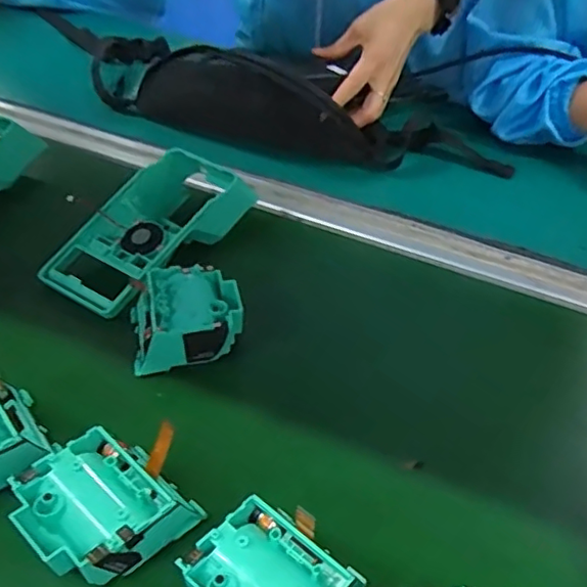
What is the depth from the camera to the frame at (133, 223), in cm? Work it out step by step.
Edges: (79, 305), (218, 165)
True size across the view: about 17.2 cm
Size in the image = sqrt((218 - 79)^2 + (305 - 165)^2) = 197 px
Focal length: about 590 px
Distance from the camera = focal length * true size / size in the image = 590 * 17.2 / 197 = 51.5 cm
